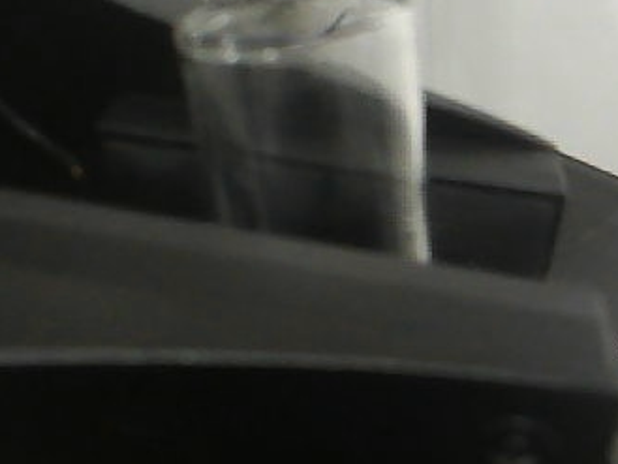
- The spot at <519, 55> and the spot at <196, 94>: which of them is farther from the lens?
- The spot at <519, 55>, it's more distant.
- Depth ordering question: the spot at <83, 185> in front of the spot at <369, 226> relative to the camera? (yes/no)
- no
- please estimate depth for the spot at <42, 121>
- The camera is 12.3 cm from the spot at <42, 121>.
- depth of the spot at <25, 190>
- The depth is 13.2 cm.
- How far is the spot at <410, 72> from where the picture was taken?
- Somewhere near 8.8 cm.
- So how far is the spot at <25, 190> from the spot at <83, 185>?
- Around 1.5 cm, point to point.
